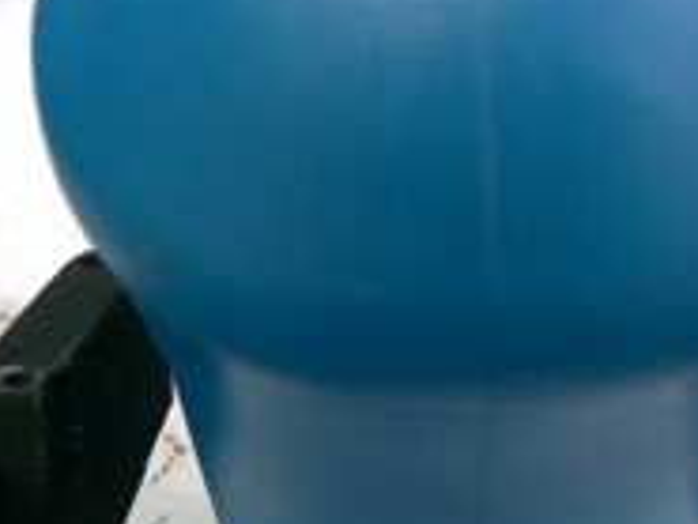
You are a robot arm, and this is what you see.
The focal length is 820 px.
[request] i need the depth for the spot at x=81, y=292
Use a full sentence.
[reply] The distance from the camera to the spot at x=81, y=292 is 8.4 cm.
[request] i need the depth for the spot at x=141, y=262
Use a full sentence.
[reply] The distance from the camera to the spot at x=141, y=262 is 3.4 cm.
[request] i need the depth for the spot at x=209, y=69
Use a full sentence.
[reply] The distance from the camera to the spot at x=209, y=69 is 3.1 cm.
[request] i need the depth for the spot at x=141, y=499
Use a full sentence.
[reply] The distance from the camera to the spot at x=141, y=499 is 20.2 cm.
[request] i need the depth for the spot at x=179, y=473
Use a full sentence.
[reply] The distance from the camera to the spot at x=179, y=473 is 20.7 cm.
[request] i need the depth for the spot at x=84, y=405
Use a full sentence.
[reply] The distance from the camera to the spot at x=84, y=405 is 7.4 cm.
